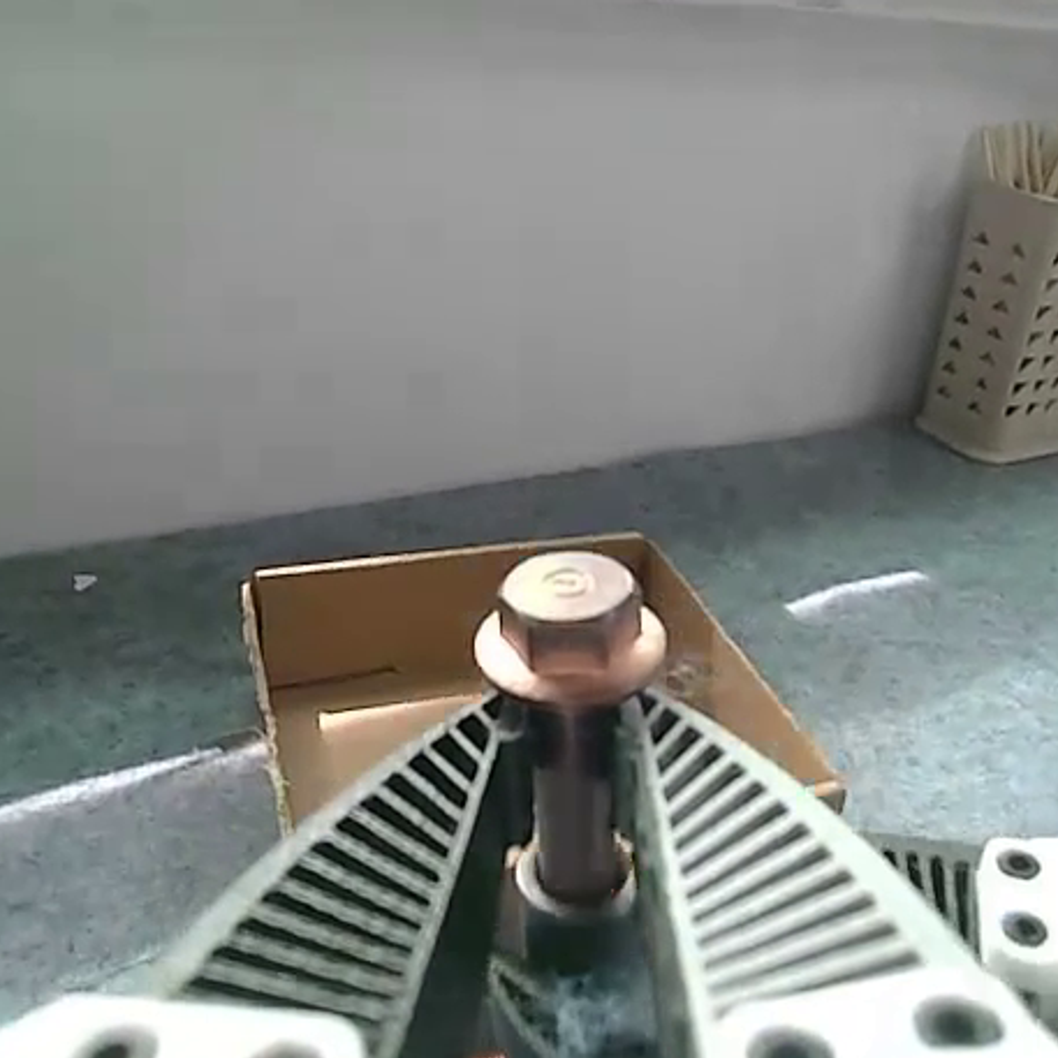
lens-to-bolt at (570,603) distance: 11cm
